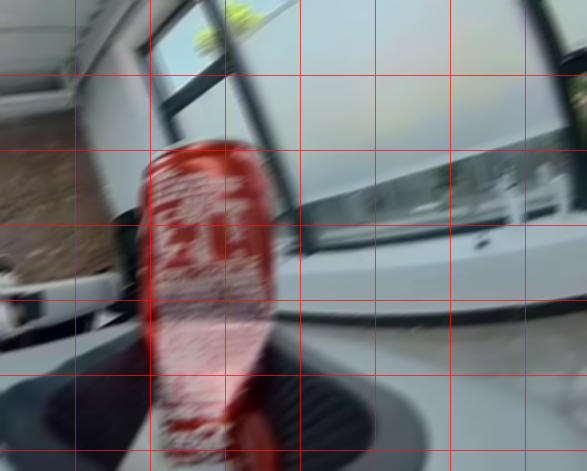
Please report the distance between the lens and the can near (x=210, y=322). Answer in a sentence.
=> The range from the camera to the can near (x=210, y=322) is 0.09 m.
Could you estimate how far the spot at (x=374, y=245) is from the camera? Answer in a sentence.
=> The distance between the lens and the spot at (x=374, y=245) is 1.76 m.
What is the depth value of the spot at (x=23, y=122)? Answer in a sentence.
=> The spot at (x=23, y=122) is at a depth of 1.80 m.
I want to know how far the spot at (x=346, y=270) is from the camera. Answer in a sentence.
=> The spot at (x=346, y=270) lies at roughly 1.61 m from the camera.
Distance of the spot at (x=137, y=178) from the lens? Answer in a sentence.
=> In camera coordinates, the spot at (x=137, y=178) has a depth of 2.26 m.
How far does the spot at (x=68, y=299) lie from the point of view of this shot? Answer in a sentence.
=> From the lens, the spot at (x=68, y=299) is about 0.17 m away.
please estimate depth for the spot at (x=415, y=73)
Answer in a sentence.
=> Measured from the camera, the spot at (x=415, y=73) is 1.32 m away.
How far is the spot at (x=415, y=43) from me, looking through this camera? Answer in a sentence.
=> Judging by eye, the spot at (x=415, y=43) is 1.25 m from the camera.
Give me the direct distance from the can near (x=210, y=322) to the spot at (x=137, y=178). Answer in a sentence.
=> The real-world distance between the can near (x=210, y=322) and the spot at (x=137, y=178) is approximately 2.62 m.
